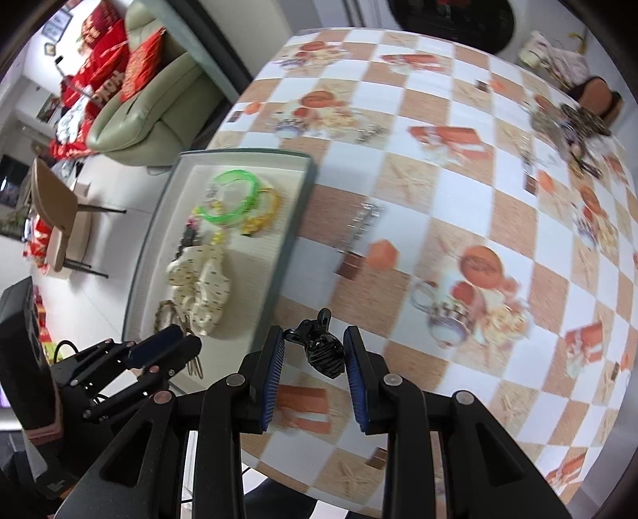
Depth-wise, of the point at (x=341, y=355) and the point at (x=493, y=321), the nearer is the point at (x=341, y=355).
Of the point at (x=210, y=305) and the point at (x=130, y=205), the camera is closer to the point at (x=210, y=305).
Between the point at (x=510, y=333) and the point at (x=158, y=319), the one lying at greater depth is the point at (x=158, y=319).
Seen from the camera, the point at (x=430, y=328) lies at a depth of 8.2 in.
